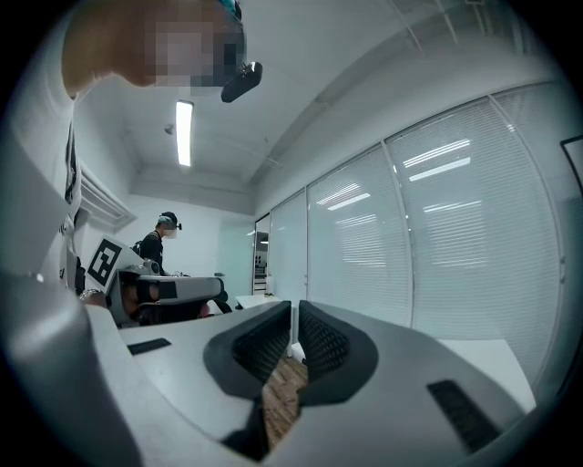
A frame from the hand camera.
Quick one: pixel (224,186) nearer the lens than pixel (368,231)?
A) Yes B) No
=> B)
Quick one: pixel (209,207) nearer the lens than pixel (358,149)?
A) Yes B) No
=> B)
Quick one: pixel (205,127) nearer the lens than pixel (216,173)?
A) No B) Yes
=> B)
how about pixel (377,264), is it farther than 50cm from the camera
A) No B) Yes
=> B)
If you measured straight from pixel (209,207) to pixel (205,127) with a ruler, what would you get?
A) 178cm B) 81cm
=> A)
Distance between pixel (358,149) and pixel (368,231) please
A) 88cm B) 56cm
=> A)
